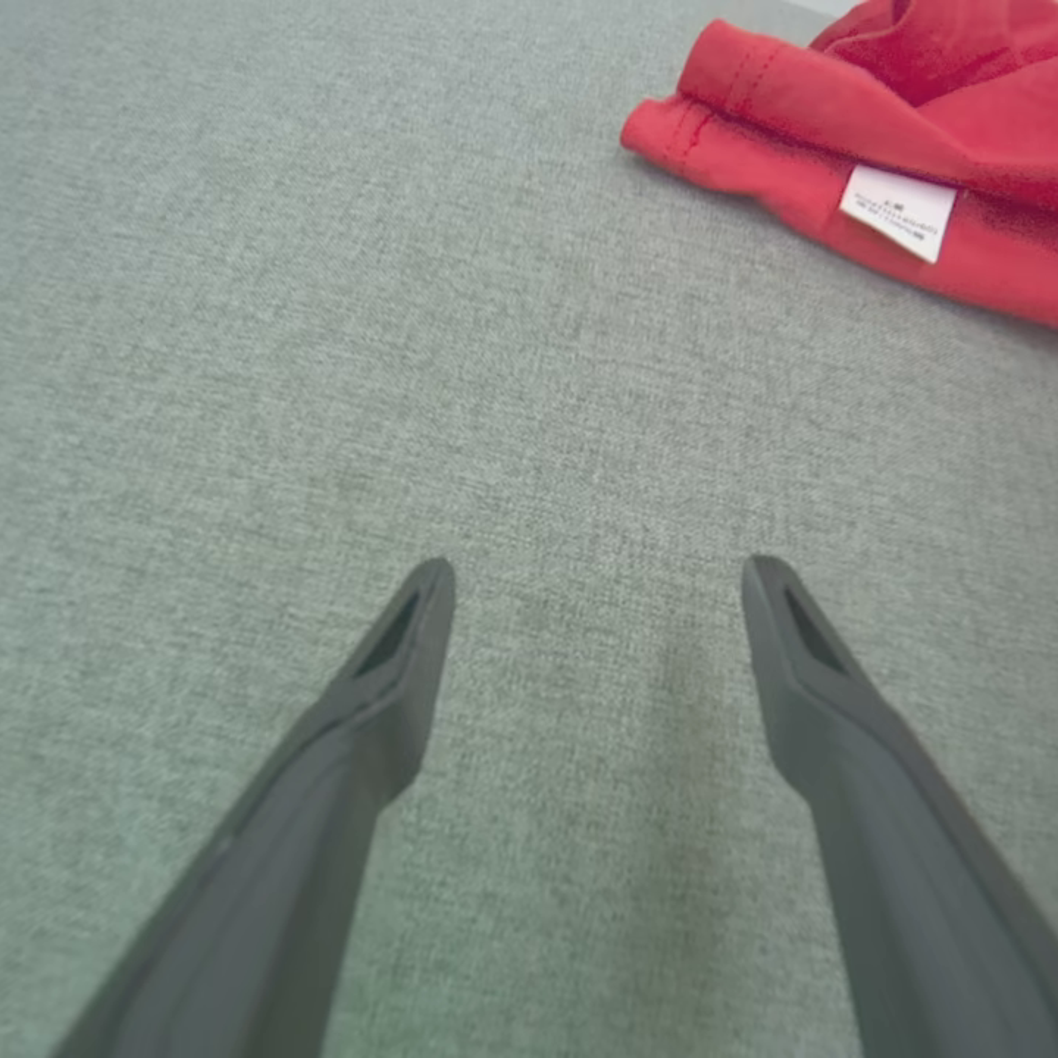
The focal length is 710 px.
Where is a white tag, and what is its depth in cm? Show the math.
Pixel: (900, 203)
Opposite edges: (842, 195), (945, 226)
Size in the image = √((945 − 842)² + (226 − 195)²) = 108 px
Physical size ≈ 2.7 cm
Depth = focal length × physical size / size in the image = 710 × 2.7 / 108 = 17.8 cm
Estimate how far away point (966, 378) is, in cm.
16.9
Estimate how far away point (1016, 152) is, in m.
0.181
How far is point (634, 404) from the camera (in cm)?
14.9
